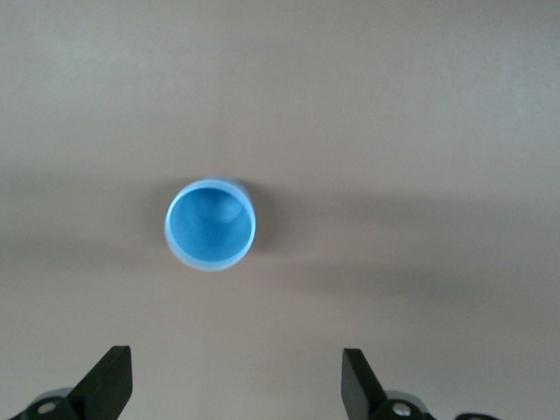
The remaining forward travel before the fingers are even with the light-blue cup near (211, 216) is 25.3cm.
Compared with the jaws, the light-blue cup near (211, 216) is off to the left.
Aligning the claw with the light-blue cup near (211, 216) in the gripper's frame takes 4.7cm to the left and 4.0cm up.
